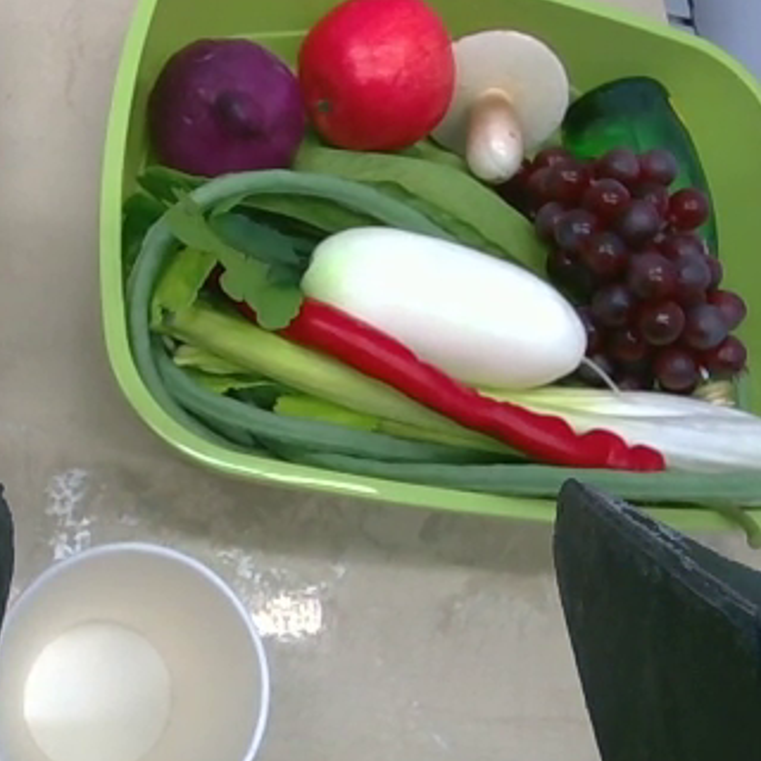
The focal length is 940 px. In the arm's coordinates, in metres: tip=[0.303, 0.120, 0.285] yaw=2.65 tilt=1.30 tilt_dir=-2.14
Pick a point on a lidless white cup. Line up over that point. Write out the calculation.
Lidless white cup: pixel (131, 686)
Going straight down, the gripper lands at: (128, 688)
Gap right in the picture ≈ 0.002 m
Gap up in the picture ≈ 0.001 m
Picture right, in the arm's axes = (cos(yaw), sin(yaw)) = (cos(2.65), sin(2.65)) = (-0.882, 0.472)
Picture up, in the arm's axes = (-sin(yaw), cos(yaw)) = (-0.472, -0.882)
Move = gap right × picture right + gap up × picture up = 0.002 × (-0.882, 0.472) + 0.001 × (-0.472, -0.882) = (-0.002, 0.000) m
Target = tip + move = (0.303, 0.120) + (-0.002, 0.000) = (0.301, 0.120) m
Length of the move = √((-0.002)² + 0.000²) = 0.002 m
Lined up already (within 0.02 m)? 0.002 < 0.02, so yes
